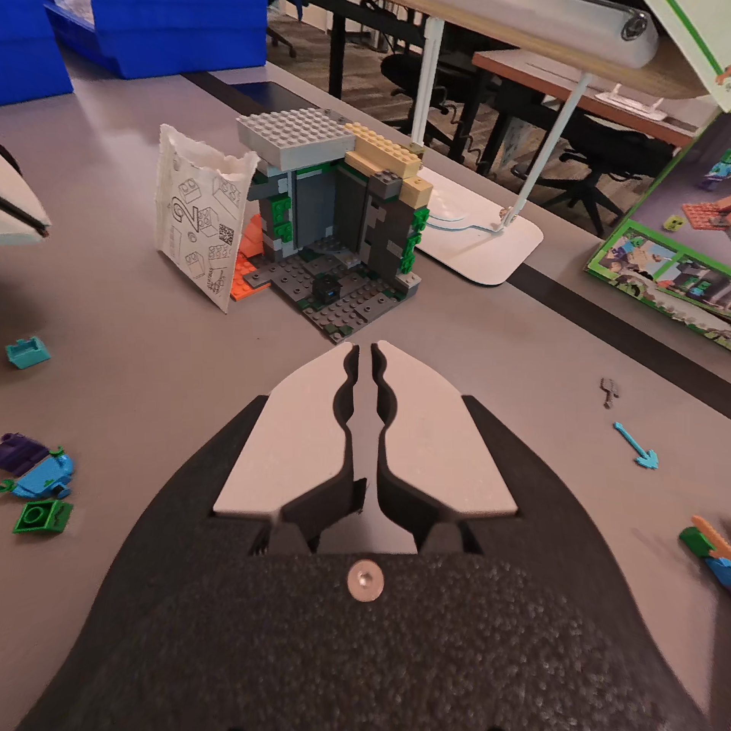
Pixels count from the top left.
**Could you estimate how far the brick house at 332,221 is from the camera?**
27.9 cm

**Could you estimate how far pixel 653,616 is from the camera?**
15.9 cm

**Could you estimate how far pixel 564,144 is from the camera?**
289.8 cm

**Could you estimate how far pixel 407,677 is from the camera?**
4.0 cm

**Could you estimate how far pixel 725,560 is from the camera?**
16.7 cm

**Could you estimate how far pixel 33,683 is from the camera?**
11.5 cm

**How far away from the viewer does pixel 247,465 sit?**
7.3 cm

